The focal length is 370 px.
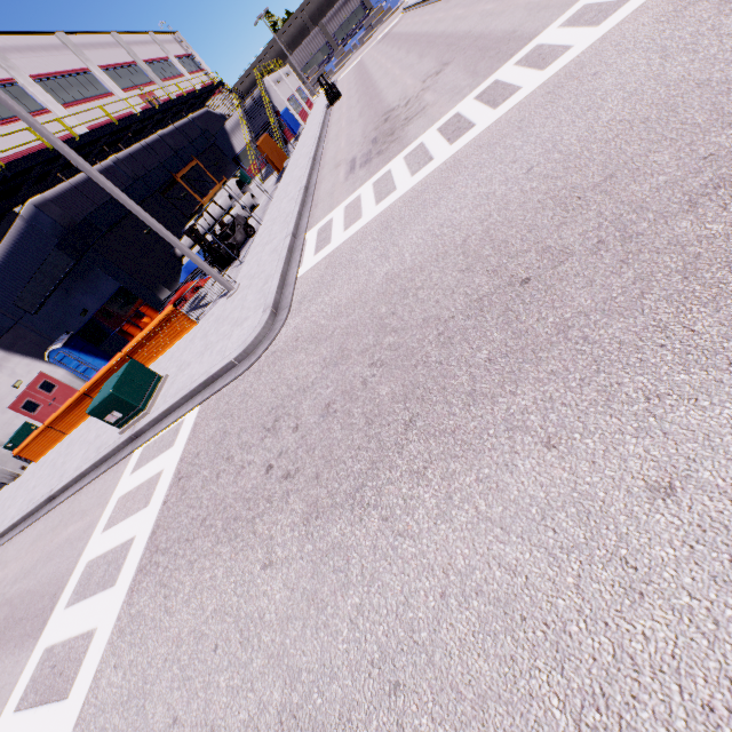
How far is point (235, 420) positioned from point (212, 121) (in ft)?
146

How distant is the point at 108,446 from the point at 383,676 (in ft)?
36.5

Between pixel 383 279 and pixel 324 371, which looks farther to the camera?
pixel 383 279

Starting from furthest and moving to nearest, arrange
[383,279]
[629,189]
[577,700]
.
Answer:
[383,279] > [629,189] > [577,700]

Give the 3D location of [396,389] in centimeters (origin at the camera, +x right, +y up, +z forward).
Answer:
(37, -29, 451)

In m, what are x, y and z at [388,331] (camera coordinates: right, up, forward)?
(0.33, 0.51, 5.39)

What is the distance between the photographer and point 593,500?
8.27ft

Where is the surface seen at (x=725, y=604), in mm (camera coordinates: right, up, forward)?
(1853, -1229, 1886)

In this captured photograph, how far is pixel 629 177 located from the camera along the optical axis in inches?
161

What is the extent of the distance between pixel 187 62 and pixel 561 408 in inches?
2240

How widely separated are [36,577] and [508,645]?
38.1 feet

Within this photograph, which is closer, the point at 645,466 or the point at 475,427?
the point at 645,466

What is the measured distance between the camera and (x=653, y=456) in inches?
96.3

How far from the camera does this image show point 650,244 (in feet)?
11.2

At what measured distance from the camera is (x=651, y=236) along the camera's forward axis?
3.47 m

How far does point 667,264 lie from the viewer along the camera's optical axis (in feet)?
10.5

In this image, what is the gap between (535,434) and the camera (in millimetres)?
3055

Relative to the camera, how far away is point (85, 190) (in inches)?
817

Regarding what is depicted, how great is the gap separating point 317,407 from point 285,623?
8.68 feet

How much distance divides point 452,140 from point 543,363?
712 cm

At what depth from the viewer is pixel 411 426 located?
4.00m

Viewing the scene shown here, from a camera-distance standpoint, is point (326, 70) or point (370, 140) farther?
point (326, 70)

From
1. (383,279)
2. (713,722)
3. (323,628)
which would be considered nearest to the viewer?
(713,722)
